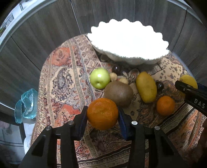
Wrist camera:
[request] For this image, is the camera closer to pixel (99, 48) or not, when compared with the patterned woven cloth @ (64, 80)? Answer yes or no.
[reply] Yes.
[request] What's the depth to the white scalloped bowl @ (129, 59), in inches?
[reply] Roughly 6.6 in.
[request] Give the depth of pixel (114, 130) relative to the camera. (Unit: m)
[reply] Roughly 0.154 m.
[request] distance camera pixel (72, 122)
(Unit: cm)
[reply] Roughly 7.6 cm.
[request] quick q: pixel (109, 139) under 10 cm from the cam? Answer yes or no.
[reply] No.
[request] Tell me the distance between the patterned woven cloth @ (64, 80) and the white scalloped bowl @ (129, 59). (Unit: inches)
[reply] Roughly 7.5 in.
